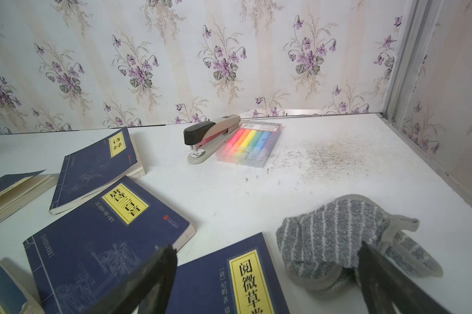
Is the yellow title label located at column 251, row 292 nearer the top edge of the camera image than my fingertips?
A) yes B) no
B) no
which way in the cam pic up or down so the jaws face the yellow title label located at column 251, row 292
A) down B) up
A) down
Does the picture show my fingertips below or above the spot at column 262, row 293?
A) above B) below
A) above
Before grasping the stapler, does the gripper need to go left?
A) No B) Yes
B) Yes
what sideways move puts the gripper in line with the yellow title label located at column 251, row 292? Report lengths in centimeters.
Left: 0.9 cm.
